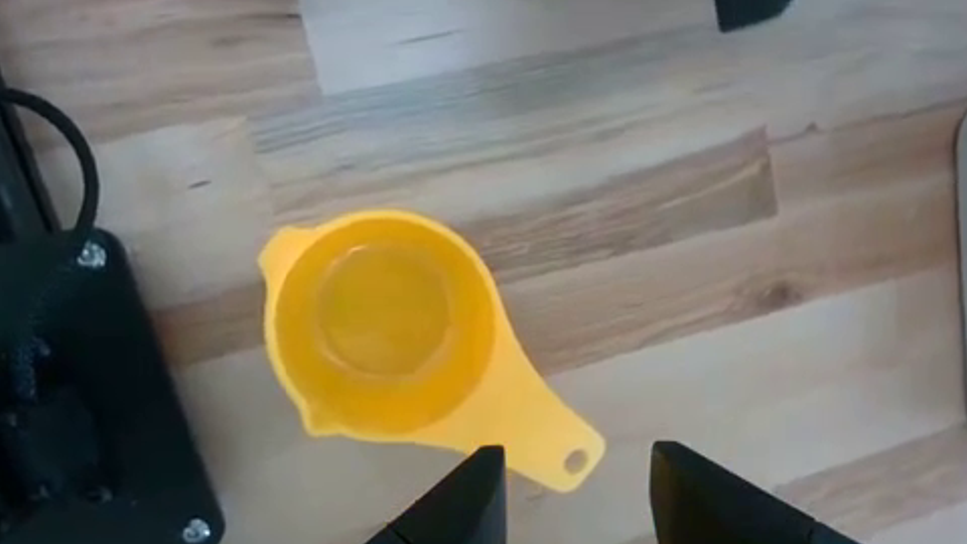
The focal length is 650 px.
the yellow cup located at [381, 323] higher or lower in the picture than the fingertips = higher
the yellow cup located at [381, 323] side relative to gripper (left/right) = left
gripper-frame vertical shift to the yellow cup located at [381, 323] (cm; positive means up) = -2
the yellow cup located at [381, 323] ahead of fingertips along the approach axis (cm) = 16
